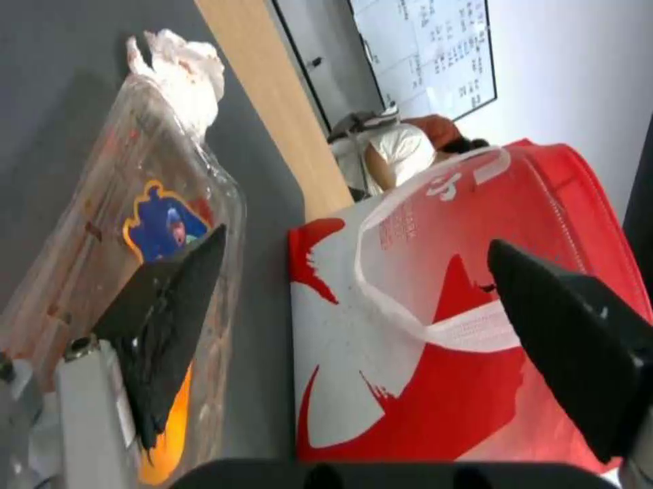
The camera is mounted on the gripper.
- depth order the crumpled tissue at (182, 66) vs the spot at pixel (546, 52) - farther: The spot at pixel (546, 52).
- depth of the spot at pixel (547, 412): 20.3 cm.
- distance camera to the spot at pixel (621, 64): 273.8 cm.
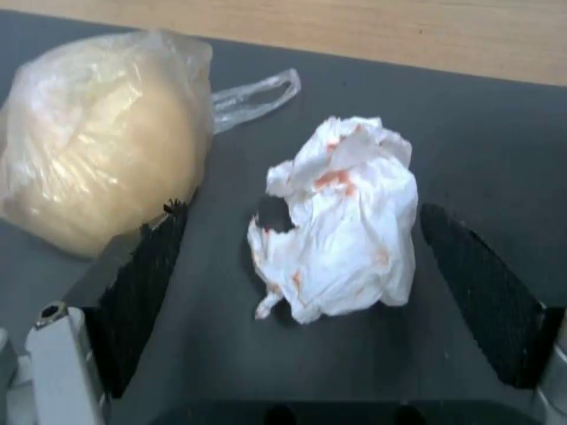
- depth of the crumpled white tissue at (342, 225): 11.6 cm.
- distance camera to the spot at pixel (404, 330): 13.5 cm.
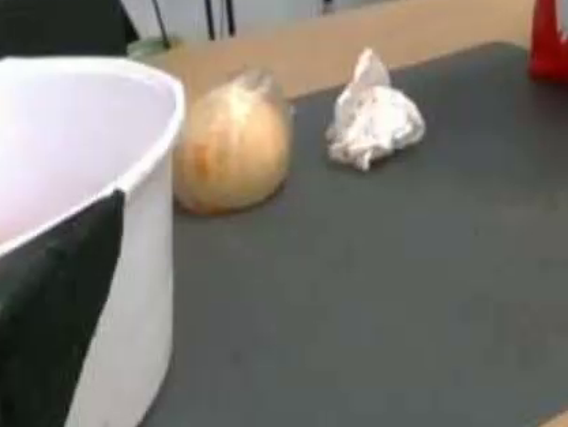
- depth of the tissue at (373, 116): 46.9 cm.
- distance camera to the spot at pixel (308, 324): 32.9 cm.
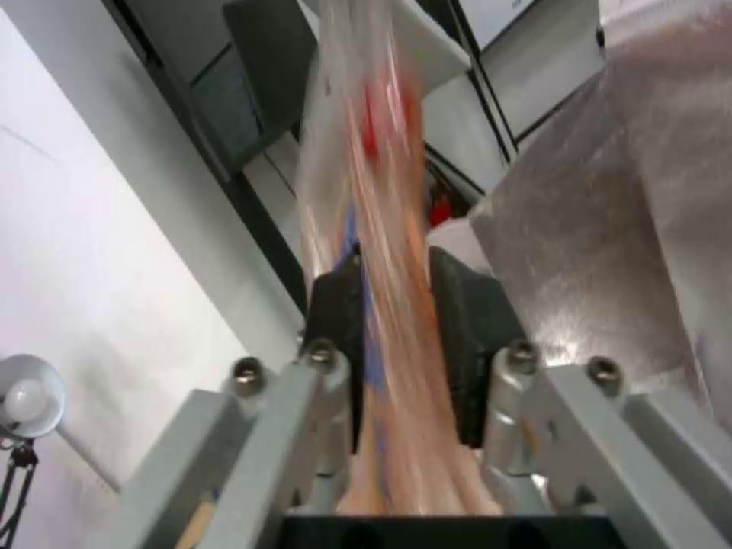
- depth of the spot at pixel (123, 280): 74.4 cm.
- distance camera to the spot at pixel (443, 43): 141.1 cm.
